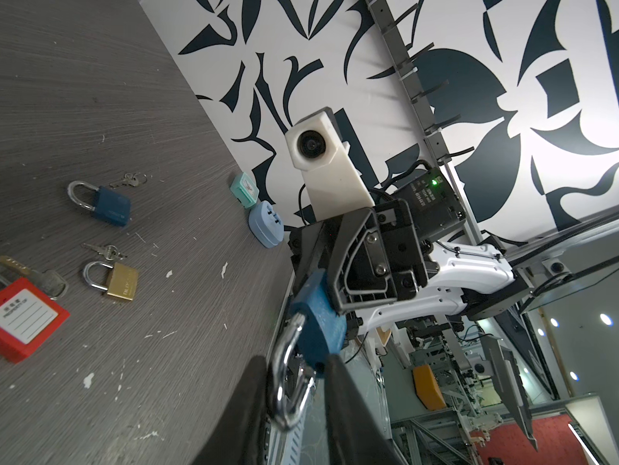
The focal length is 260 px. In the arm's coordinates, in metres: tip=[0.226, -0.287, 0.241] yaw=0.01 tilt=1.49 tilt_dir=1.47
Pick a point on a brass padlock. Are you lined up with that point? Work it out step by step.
Brass padlock: at (122, 281)
Spot straight below the gripper: below the picture
Gap right in the picture ≈ -0.012 m
Gap up in the picture ≈ 0.149 m
Picture right, in the arm's axes = (cos(yaw), sin(yaw)) = (cos(0.01), sin(0.01)) = (1.000, 0.010)
Picture up, in the arm's axes = (-sin(yaw), cos(yaw)) = (-0.010, 1.000)
Move = gap right · picture right + gap up · picture up = -0.012 · (1.000, 0.010) + 0.149 · (-0.010, 1.000) = (-0.013, 0.149) m
New position = tip + move = (0.226, -0.287) + (-0.013, 0.149) = (0.213, -0.138) m
Length of the move = √((-0.013)² + 0.149²) = 0.150 m
Lined up (within 0.02 m)? 0.150 ≥ 0.02, so no
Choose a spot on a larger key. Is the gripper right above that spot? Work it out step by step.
Larger key: at (33, 272)
Spot straight below the gripper: below the picture
Gap right in the picture ≈ -0.073 m
Gap up in the picture ≈ 0.117 m
Picture right, in the arm's axes = (cos(yaw), sin(yaw)) = (cos(0.01), sin(0.01)) = (1.000, 0.010)
Picture up, in the arm's axes = (-sin(yaw), cos(yaw)) = (-0.010, 1.000)
Move = gap right · picture right + gap up · picture up = -0.073 · (1.000, 0.010) + 0.117 · (-0.010, 1.000) = (-0.074, 0.116) m
New position = tip + move = (0.226, -0.287) + (-0.074, 0.116) = (0.152, -0.171) m
Length of the move = √((-0.074)² + 0.116²) = 0.138 m
Lined up (within 0.02 m)? 0.138 ≥ 0.02, so no
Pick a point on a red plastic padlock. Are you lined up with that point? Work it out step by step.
Red plastic padlock: at (14, 319)
Spot straight below the gripper: below the picture
Gap right in the picture ≈ -0.061 m
Gap up in the picture ≈ 0.073 m
Picture right, in the arm's axes = (cos(yaw), sin(yaw)) = (cos(0.01), sin(0.01)) = (1.000, 0.010)
Picture up, in the arm's axes = (-sin(yaw), cos(yaw)) = (-0.010, 1.000)
Move = gap right · picture right + gap up · picture up = -0.061 · (1.000, 0.010) + 0.073 · (-0.010, 1.000) = (-0.062, 0.072) m
New position = tip + move = (0.226, -0.287) + (-0.062, 0.072) = (0.164, -0.215) m
Length of the move = √((-0.062)² + 0.072²) = 0.095 m
Lined up (within 0.02 m)? 0.095 ≥ 0.02, so no
